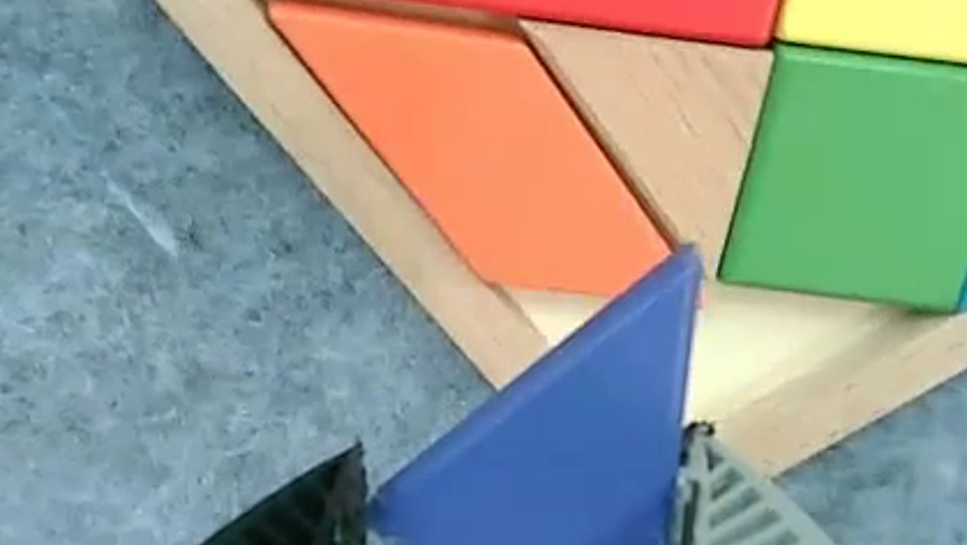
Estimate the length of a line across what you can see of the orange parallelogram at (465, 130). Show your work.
Actual span ≈ 2.6 cm
Edges: (401, 181), (545, 69)
Apparent span = √((545 - 401)² + (181 - 69)²) = 182 px
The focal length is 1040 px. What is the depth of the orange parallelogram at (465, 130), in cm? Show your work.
Distance = focal length · actual span / apparent span = 1040 · 2.6 / 182 = 14.9 cm
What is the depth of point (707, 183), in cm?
14.8
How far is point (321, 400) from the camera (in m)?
0.176
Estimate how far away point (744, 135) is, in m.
0.145
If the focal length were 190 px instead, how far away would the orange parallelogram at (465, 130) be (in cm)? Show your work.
Distance = focal length · actual span / apparent span = 190 · 2.6 / 182 = 2.7 cm
